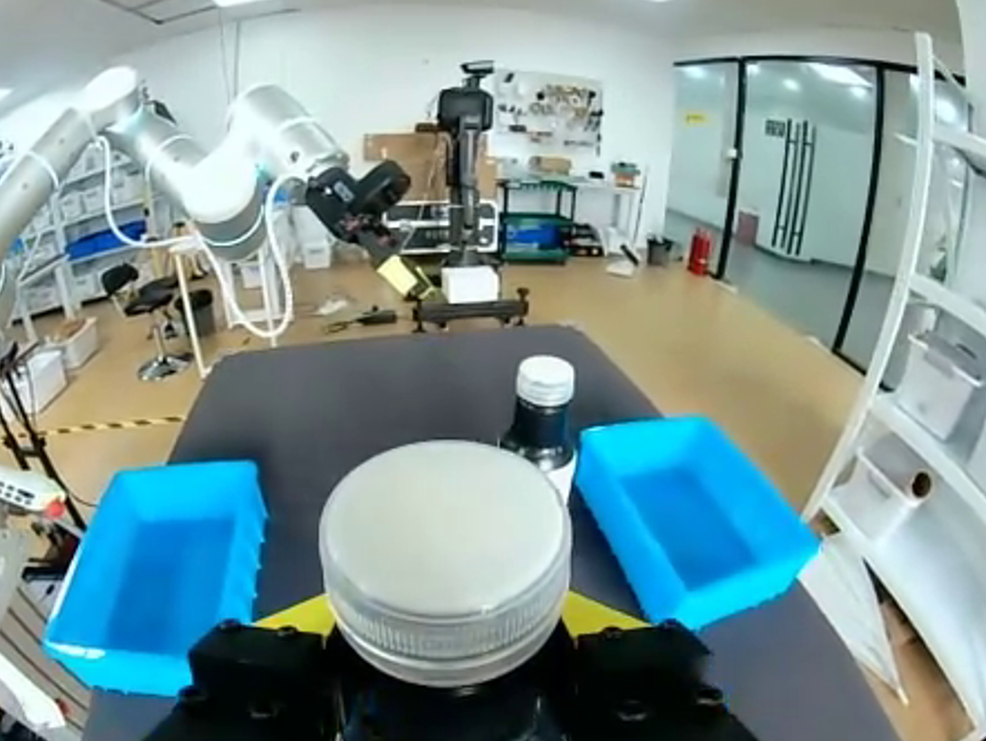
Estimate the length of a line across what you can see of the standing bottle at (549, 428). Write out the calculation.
Physical span ≈ 4.6 cm
Edges: (509, 428), (572, 428)
Span in pixels = 572 - 509 = 63 px
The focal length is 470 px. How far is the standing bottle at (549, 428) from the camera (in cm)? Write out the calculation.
Distance = focal length * physical span / span in pixels = 470 * 4.6 / 63 = 34.3 cm
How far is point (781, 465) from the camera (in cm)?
177.7
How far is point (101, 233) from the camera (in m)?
3.085
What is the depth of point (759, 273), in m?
3.540
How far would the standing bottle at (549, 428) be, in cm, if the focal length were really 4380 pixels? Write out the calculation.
Distance = focal length * physical span / span in pixels = 4380 * 4.6 / 63 = 319.8 cm
